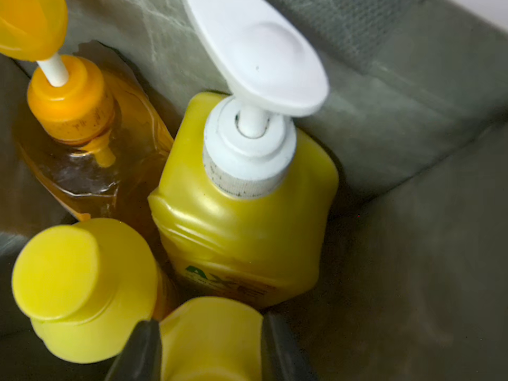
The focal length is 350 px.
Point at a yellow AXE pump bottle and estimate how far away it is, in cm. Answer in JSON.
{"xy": [246, 206], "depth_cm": 14.7}
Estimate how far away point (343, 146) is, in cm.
15.4
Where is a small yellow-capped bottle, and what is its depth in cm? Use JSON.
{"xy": [80, 289], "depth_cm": 11.3}
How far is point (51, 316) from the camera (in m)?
0.110
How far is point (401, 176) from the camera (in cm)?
14.8
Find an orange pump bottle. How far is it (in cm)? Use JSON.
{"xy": [75, 141], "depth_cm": 17.5}
